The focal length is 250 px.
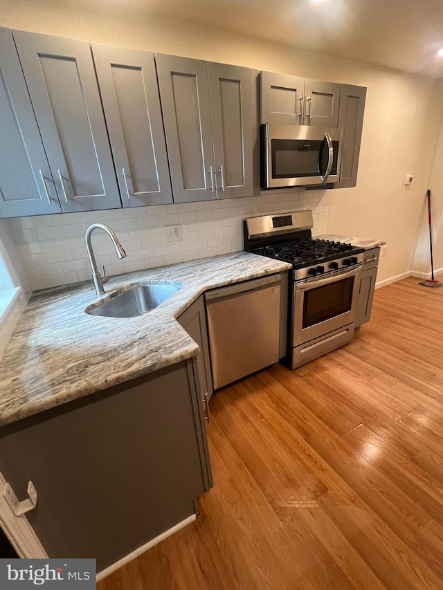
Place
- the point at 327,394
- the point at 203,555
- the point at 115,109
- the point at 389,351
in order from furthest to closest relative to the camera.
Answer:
the point at 389,351 → the point at 327,394 → the point at 115,109 → the point at 203,555

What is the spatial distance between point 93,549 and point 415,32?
3.98 metres

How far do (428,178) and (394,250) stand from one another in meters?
1.11

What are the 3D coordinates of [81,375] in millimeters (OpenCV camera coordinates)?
(-467, 270, 834)

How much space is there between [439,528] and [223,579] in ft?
3.30

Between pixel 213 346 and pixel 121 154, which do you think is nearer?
pixel 121 154

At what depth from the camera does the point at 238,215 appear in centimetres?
228

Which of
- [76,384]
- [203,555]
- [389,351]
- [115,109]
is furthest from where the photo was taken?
[389,351]

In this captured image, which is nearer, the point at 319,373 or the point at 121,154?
the point at 121,154

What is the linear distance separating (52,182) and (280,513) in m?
2.08

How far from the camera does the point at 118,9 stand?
151cm

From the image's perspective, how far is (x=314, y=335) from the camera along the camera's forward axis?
7.19 ft

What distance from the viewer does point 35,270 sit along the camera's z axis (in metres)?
1.69

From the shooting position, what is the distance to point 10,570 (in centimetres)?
73

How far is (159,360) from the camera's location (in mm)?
886

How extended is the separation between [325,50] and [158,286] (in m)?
2.59

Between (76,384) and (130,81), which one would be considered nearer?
(76,384)

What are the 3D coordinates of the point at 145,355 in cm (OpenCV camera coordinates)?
(-28, 22, 92)

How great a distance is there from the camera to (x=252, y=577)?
3.44ft

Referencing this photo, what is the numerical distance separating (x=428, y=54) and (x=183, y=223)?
297 cm

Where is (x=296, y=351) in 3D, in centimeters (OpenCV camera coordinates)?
(65, 49, 215)

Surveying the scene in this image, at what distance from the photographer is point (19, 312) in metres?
1.36

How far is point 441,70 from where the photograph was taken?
290cm
